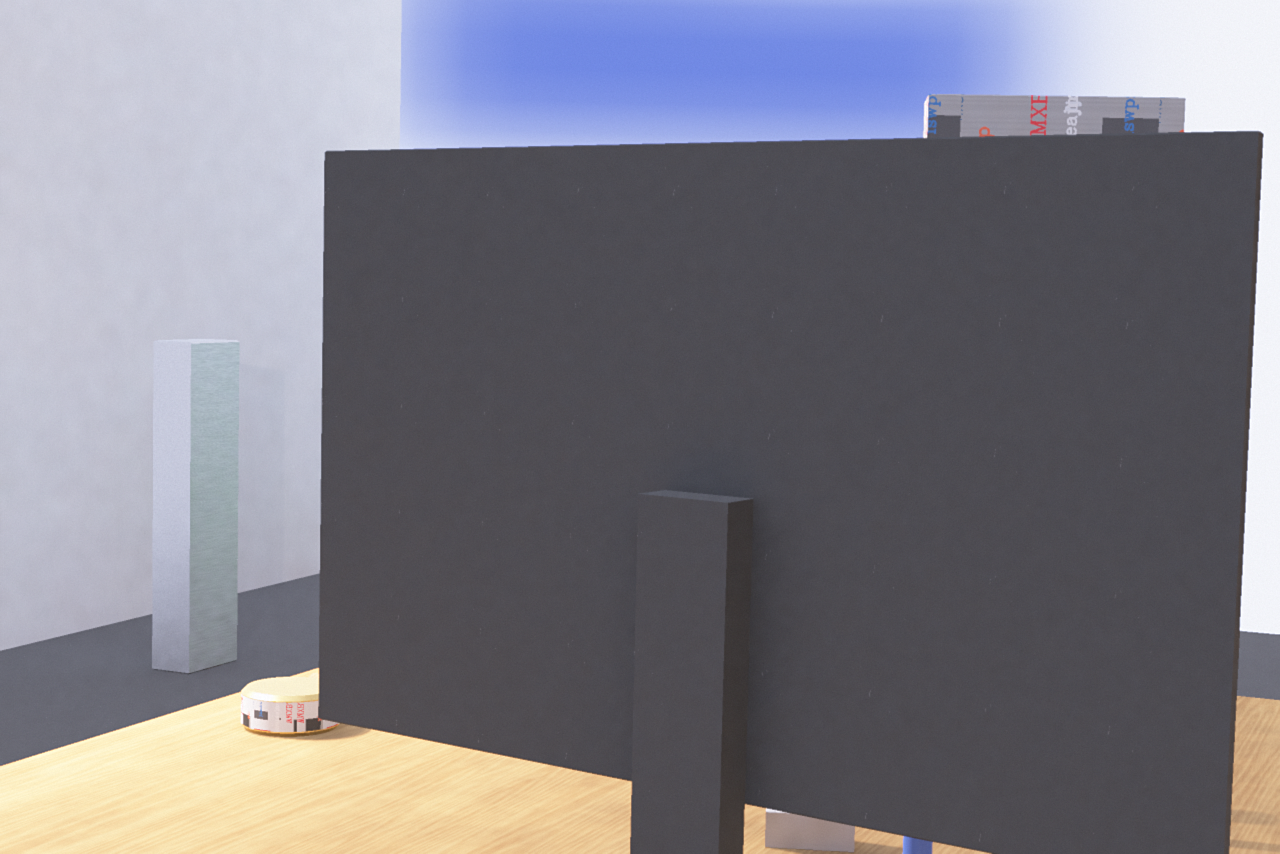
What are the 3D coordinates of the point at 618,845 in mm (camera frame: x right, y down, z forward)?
(-15, 290, 1352)

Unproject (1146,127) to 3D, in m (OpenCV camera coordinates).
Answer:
(0.329, -0.195, 1.271)

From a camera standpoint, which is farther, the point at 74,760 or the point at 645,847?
the point at 74,760

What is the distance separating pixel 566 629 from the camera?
1084mm

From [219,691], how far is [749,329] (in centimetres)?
376.9

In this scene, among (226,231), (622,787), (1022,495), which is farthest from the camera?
(226,231)

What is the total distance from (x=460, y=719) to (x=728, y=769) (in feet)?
0.64

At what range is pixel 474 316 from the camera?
1.11 metres

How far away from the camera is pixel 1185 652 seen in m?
0.89

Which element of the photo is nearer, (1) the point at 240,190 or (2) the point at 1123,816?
(2) the point at 1123,816

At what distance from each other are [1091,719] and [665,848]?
0.789ft

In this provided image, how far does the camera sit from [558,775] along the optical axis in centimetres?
153.6

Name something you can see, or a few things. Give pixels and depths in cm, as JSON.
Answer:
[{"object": "block", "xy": [806, 833], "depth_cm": 135.1}]

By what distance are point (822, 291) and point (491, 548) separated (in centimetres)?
25.8

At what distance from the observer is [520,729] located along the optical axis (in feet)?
3.63

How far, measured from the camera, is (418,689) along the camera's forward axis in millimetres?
1148

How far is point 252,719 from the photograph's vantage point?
64.79 inches

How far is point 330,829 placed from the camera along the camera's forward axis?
54.09 inches
